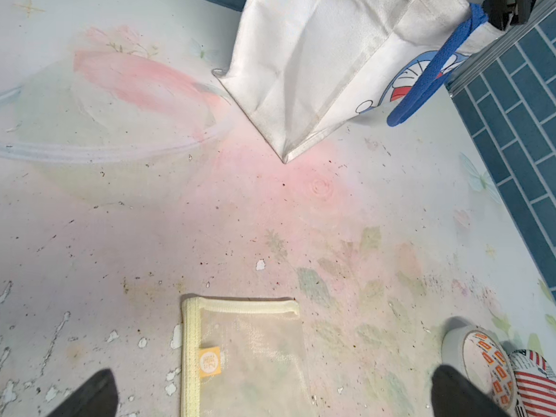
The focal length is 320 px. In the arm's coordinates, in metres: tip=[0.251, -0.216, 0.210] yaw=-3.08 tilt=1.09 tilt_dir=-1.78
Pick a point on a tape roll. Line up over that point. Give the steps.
Tape roll: pixel (451, 344)
Where the gripper would land: (153, 391)
Offset right in the image ≈ 0.338 m
Offset up in the image ≈ 0.049 m
Image right, in the arm's axes = (cos(yaw), sin(yaw)) = (cos(-3.08), sin(-3.08)) = (-0.998, -0.062)
Image up, in the arm's axes = (-sin(yaw), cos(yaw)) = (0.062, -0.998)
Move = offset right * image right + offset up * image up = 0.338 * (-0.998, -0.062) + 0.049 * (0.062, -0.998) = (-0.334, -0.070) m
Goal = tip + move = (0.251, -0.216) + (-0.334, -0.070) = (-0.083, -0.286) m
Length of the move = sqrt((-0.334)^2 + (-0.070)^2) = 0.341 m
Lined up before moving (within 0.02 m)? 0.341 >= 0.02, so no
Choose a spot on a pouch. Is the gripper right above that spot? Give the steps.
Pouch: pixel (248, 379)
Where the gripper would land: (153, 391)
Offset right in the image ≈ 0.079 m
Offset up in the image ≈ 0.009 m
Image right, in the arm's axes = (cos(yaw), sin(yaw)) = (cos(-3.08), sin(-3.08)) = (-0.998, -0.062)
Image up, in the arm's axes = (-sin(yaw), cos(yaw)) = (0.062, -0.998)
Move = offset right * image right + offset up * image up = 0.079 * (-0.998, -0.062) + 0.009 * (0.062, -0.998) = (-0.078, -0.014) m
Goal = tip + move = (0.251, -0.216) + (-0.078, -0.014) = (0.173, -0.230) m
Length of the move = sqrt((-0.078)^2 + (-0.014)^2) = 0.079 m
Lined up (within 0.02 m)? 0.079 >= 0.02, so no
